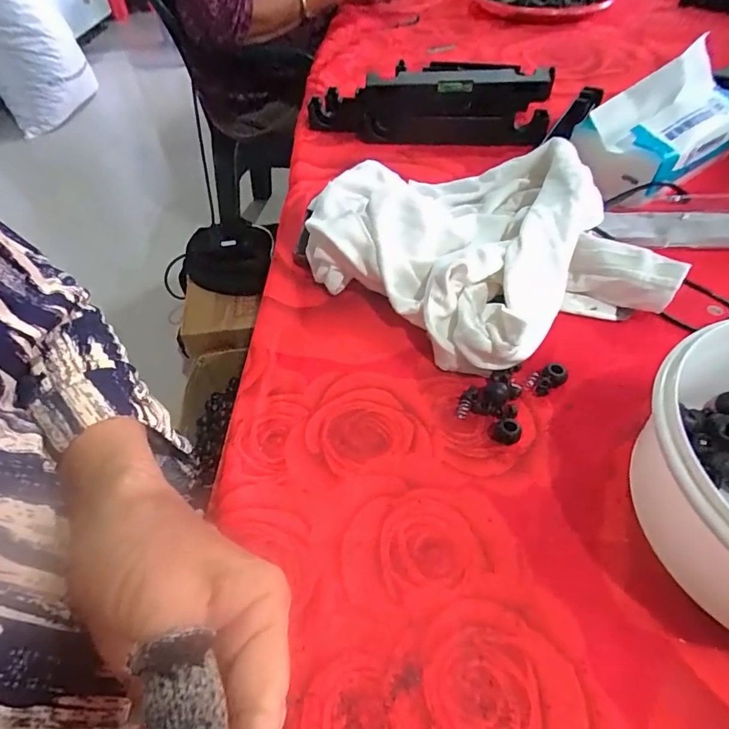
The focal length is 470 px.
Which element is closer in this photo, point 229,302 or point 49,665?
point 49,665

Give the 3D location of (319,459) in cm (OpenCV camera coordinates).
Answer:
(-2.7, 5.7, 28.2)

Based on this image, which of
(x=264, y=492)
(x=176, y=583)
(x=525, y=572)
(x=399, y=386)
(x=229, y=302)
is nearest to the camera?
(x=176, y=583)

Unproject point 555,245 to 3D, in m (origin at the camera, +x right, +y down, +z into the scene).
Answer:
(0.138, -0.086, 0.339)

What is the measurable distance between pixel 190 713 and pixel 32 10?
6.255 feet

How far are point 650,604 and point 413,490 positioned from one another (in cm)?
12.6

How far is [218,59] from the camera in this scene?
2.383 ft

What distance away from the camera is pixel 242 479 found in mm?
273

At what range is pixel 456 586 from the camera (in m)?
0.236

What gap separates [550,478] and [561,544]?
37 mm

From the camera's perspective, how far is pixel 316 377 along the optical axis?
32.2 cm

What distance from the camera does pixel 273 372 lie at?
331 millimetres

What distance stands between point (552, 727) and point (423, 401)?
17.4 cm

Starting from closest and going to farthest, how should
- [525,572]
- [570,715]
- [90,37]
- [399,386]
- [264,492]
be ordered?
1. [570,715]
2. [525,572]
3. [264,492]
4. [399,386]
5. [90,37]

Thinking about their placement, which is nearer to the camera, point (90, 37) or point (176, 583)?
point (176, 583)

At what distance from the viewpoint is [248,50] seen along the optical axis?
716mm

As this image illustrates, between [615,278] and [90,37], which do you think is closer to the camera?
[615,278]

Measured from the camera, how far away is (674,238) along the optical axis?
0.382 metres

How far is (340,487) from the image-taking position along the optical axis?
10.64 inches

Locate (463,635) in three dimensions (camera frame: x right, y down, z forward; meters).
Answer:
(0.047, 0.128, 0.223)

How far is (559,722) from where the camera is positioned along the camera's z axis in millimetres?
202

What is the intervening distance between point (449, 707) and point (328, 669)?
55mm

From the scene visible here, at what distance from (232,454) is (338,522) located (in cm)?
7.9
